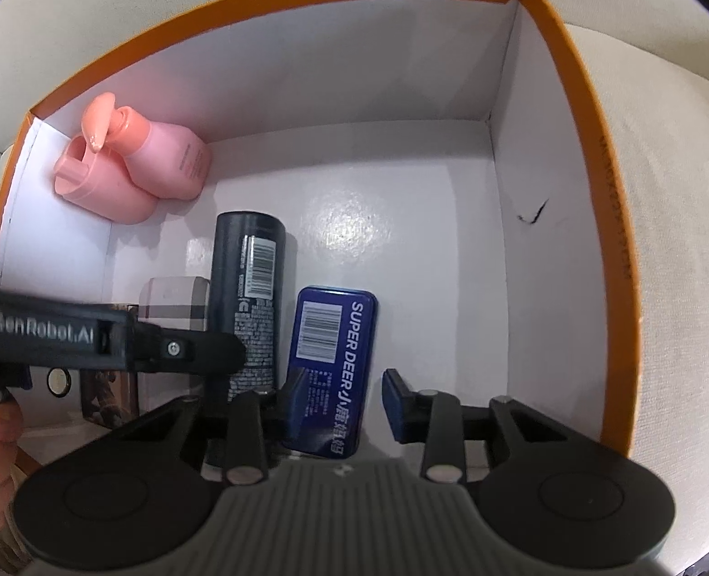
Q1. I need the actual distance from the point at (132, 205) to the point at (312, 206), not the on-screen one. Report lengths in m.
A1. 0.131

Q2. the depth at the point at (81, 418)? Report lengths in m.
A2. 0.180

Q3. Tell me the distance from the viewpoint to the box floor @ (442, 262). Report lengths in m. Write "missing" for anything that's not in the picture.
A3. 0.178

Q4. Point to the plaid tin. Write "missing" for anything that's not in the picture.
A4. (174, 299)

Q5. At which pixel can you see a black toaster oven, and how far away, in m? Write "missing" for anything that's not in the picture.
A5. missing

